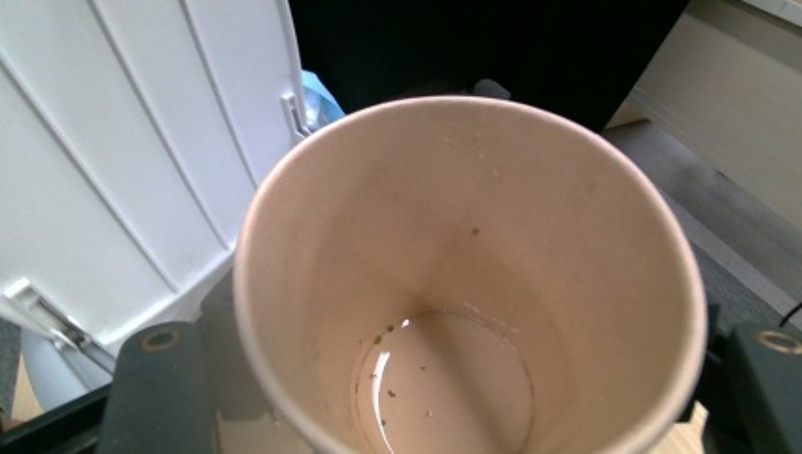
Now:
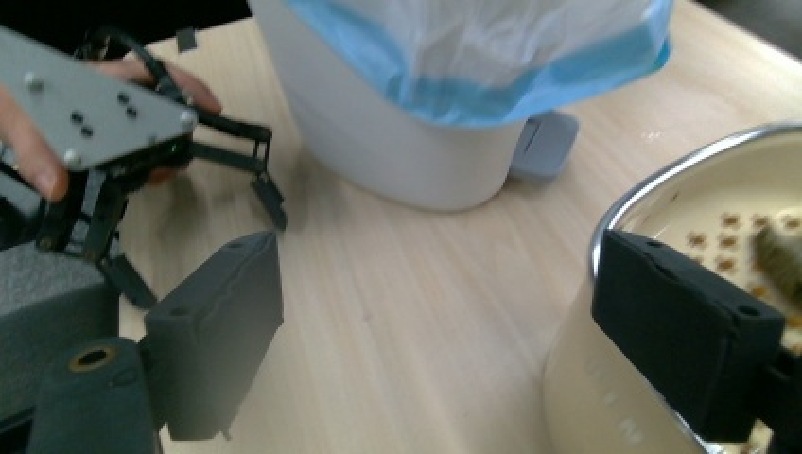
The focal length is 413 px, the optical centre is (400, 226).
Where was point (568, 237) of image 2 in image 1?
out of view
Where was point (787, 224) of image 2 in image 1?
out of view
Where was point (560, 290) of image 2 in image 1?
out of view
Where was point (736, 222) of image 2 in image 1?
out of view
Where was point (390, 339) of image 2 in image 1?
out of view
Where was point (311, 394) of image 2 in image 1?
out of view
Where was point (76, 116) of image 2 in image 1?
out of view
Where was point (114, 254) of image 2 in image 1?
moved
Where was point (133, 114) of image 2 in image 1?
out of view
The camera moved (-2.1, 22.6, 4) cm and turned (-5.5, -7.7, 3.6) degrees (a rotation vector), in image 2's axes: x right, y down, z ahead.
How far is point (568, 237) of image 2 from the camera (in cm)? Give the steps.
Same point in image 1: out of view, so can't triangulate
Depth ≈ 28.3 cm
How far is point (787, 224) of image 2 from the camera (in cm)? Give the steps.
Same point in image 1: out of view, so can't triangulate
Depth ≈ 16.0 cm
